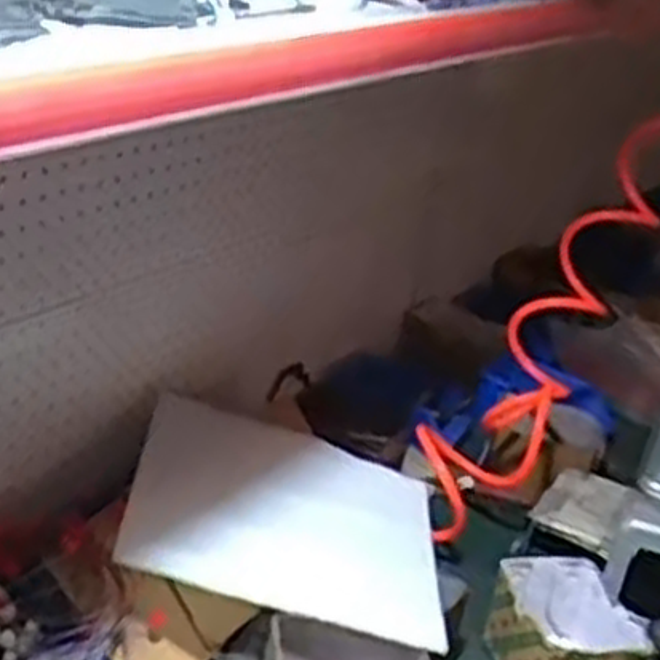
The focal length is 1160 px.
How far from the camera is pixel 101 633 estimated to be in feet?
3.36

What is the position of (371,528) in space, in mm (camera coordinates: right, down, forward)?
(43, 210, 1233)

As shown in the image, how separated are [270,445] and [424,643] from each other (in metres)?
0.28

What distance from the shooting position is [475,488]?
4.743 feet

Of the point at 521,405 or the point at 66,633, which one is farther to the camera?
the point at 521,405

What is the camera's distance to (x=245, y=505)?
118.2 centimetres

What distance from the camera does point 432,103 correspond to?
1.78 m

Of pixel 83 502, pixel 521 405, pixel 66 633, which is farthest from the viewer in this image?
pixel 521 405

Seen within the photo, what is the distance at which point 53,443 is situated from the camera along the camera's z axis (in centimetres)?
116.7

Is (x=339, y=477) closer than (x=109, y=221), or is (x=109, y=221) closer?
(x=109, y=221)

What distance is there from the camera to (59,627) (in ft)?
3.41

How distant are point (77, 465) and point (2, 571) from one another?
17.5 centimetres

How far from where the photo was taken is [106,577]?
1043 mm

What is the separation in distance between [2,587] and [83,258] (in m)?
0.32

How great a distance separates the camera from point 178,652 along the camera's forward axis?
111.0 centimetres

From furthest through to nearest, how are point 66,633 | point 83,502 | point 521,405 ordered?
point 521,405
point 83,502
point 66,633

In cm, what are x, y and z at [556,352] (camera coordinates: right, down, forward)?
(35.6, 3.5, 185.8)

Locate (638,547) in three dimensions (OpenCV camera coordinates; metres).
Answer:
(0.342, 0.242, 1.324)

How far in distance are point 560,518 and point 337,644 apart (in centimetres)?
41.3

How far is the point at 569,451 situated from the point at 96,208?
73.7 centimetres

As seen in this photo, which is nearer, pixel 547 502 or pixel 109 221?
pixel 109 221

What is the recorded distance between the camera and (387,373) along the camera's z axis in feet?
5.03

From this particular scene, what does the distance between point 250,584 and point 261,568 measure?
38 millimetres
